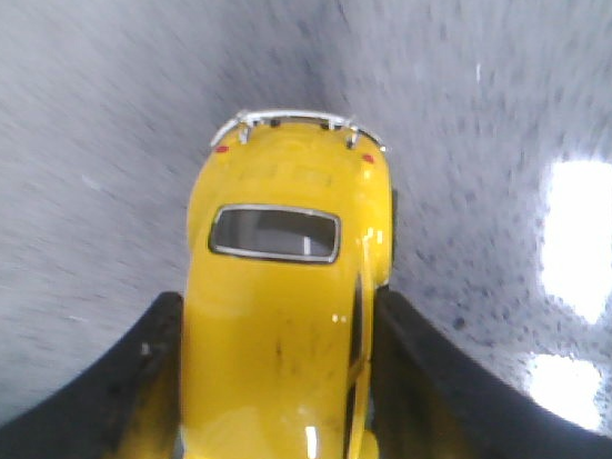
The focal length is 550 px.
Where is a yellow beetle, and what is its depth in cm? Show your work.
Location: (291, 226)
Opposite edges: (186, 298), (372, 308)
Span in pixels = sqrt((372 - 186)**2 + (308 - 298)**2) = 186 px
Physical span ~ 3.6 cm
Distance = focal length * physical span / span in pixels = 550 * 3.6 / 186 = 10.6 cm
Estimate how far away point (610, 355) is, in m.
0.189
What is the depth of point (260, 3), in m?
0.209
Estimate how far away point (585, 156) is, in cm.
18.6
